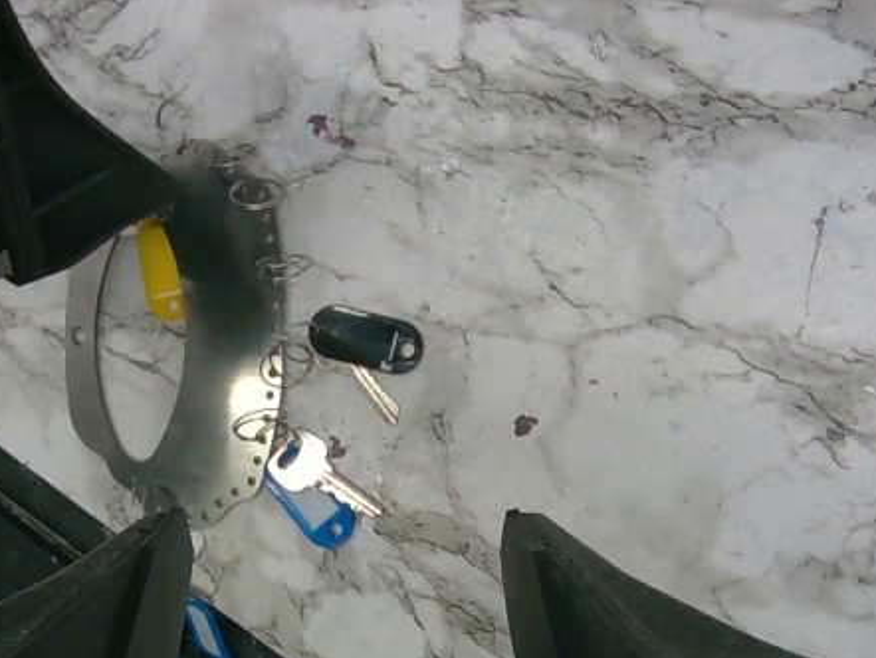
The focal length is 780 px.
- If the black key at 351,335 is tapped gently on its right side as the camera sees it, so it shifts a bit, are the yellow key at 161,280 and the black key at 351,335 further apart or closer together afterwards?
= closer together
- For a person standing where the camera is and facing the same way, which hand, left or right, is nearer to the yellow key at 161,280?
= left
